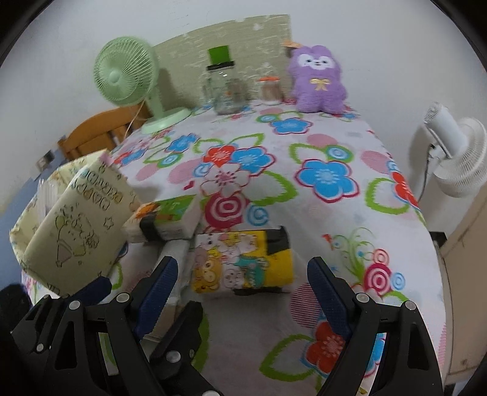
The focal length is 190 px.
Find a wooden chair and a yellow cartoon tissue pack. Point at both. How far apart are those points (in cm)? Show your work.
Wooden chair: at (97, 134), depth ≈ 70.6 cm
Yellow cartoon tissue pack: at (243, 262), depth ≈ 12.9 cm
Offset across the image ≈ 86.5 cm
Depth offset = 70.6 − 12.9 = 57.7 cm
Straight-line distance = √(offset across the image² + depth offset²) = √(86.5² + 57.7²) = 104.0 cm
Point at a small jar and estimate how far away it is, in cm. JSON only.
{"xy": [269, 88], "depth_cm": 42.0}
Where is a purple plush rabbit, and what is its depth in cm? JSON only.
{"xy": [318, 81], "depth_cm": 33.2}
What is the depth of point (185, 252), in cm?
15.9
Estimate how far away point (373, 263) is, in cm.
12.8
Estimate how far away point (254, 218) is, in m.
0.188
